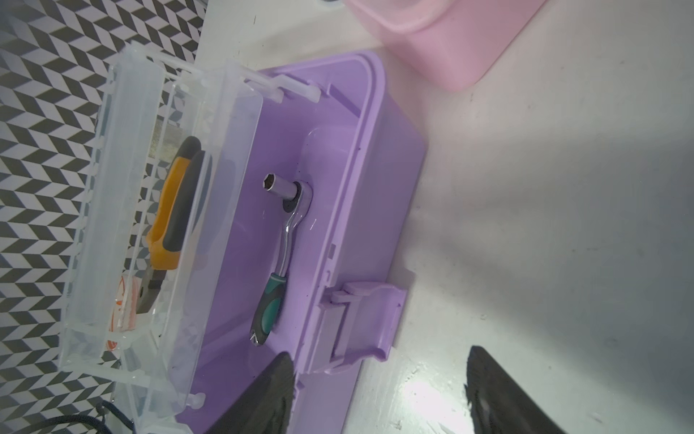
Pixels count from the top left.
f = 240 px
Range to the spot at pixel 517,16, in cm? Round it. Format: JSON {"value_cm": 14}
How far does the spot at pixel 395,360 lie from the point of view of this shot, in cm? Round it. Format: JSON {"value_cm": 16}
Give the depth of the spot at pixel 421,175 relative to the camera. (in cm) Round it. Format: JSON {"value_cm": 17}
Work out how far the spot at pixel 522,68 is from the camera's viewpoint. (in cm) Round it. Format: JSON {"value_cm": 14}
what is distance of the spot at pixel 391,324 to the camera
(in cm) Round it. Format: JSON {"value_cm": 16}
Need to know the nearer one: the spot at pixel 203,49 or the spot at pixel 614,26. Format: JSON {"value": "spot at pixel 614,26"}
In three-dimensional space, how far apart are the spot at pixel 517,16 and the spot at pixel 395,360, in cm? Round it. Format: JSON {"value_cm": 21}
